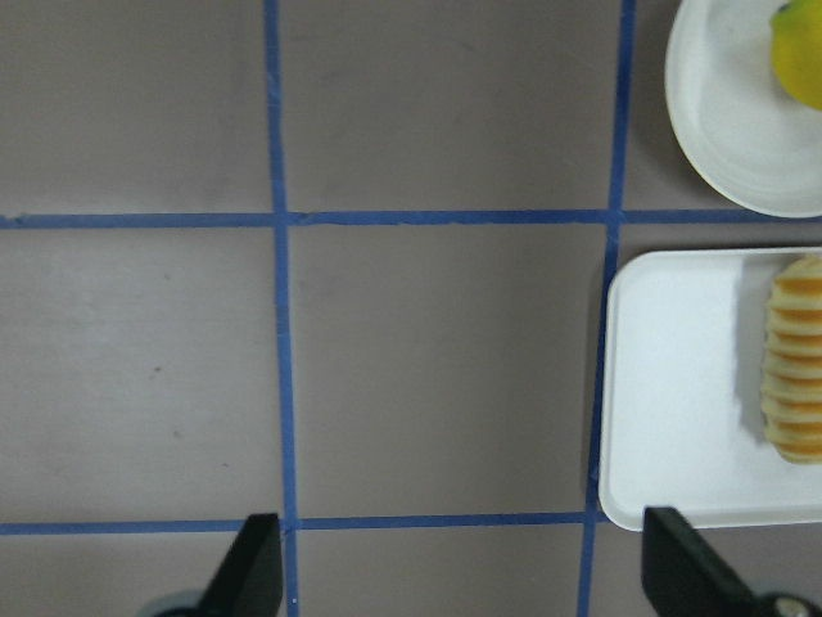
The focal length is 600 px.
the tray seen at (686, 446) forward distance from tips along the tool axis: 30 centimeters
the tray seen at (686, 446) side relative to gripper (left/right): Right
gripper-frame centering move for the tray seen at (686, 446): Right by 20 centimeters / down by 8 centimeters
